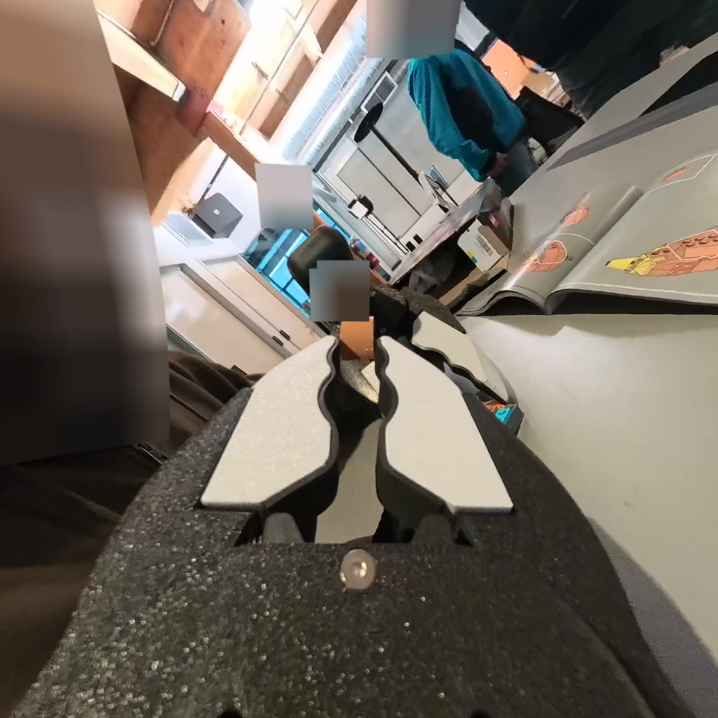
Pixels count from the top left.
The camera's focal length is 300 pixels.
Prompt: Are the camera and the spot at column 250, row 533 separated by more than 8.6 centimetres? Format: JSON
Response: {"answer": false}

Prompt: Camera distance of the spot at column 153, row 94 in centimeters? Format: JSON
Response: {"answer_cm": 263.5}

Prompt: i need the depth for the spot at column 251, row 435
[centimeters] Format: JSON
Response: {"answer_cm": 7.9}

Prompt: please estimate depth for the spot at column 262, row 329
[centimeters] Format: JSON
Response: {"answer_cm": 349.9}

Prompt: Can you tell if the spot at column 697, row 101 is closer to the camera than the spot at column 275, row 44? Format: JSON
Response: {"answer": true}

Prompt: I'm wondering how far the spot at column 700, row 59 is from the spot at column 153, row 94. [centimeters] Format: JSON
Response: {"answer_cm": 370.4}

